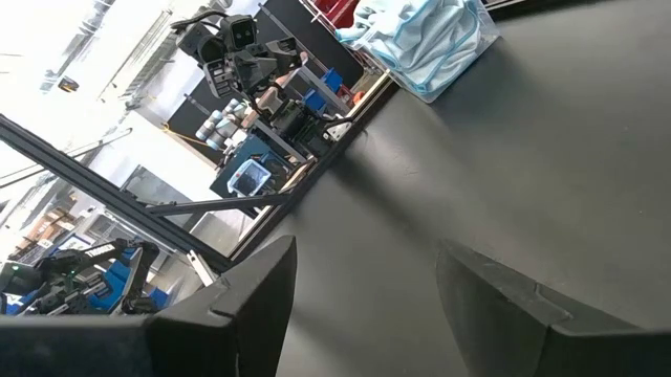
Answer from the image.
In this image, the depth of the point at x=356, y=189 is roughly 552 millimetres.
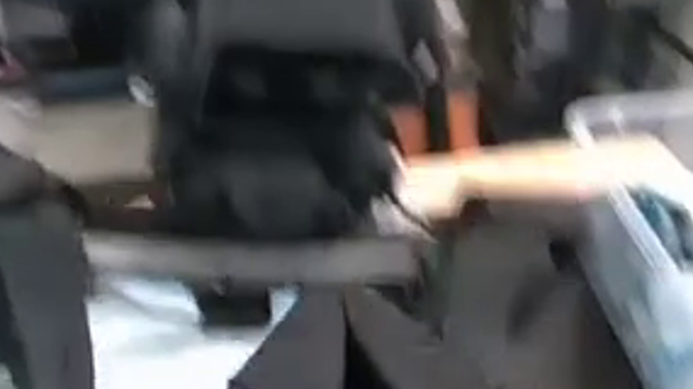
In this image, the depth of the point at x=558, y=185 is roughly 861 millimetres.
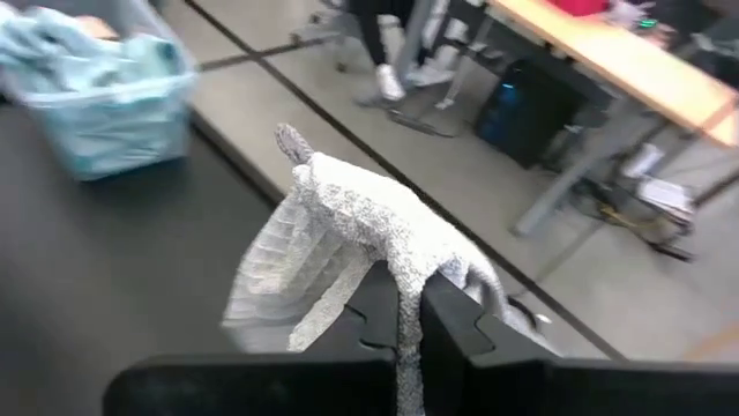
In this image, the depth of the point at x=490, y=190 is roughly 2176 millimetres.
